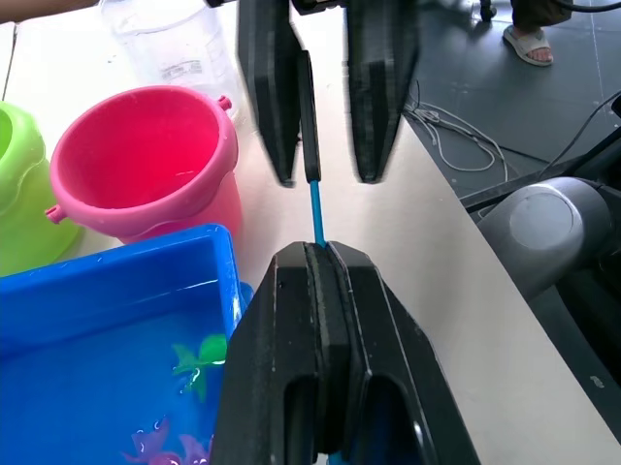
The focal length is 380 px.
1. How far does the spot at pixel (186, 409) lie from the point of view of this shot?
21.4 cm
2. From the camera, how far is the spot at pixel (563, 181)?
38.3 cm
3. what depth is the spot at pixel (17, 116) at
26.5 cm
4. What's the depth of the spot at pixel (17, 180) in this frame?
25.2 cm
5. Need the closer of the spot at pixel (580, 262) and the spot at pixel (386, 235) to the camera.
the spot at pixel (386, 235)
